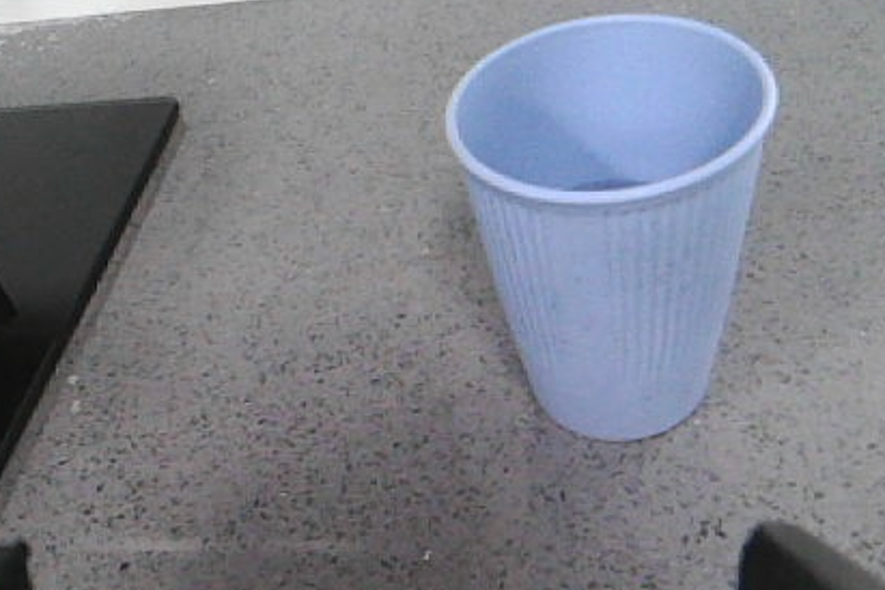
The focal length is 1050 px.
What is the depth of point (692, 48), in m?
0.288
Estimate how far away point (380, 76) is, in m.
0.497
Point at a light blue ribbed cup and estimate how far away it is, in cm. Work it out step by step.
Location: (610, 132)
Endpoints: (542, 403), (633, 15)
Apparent span = √((633 - 542)² + (403 - 15)²) = 399 px
Real span ≈ 11.6 cm
Depth = focal length · real span / apparent span = 1050 · 11.6 / 399 = 30.5 cm
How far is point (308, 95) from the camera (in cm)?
49.8
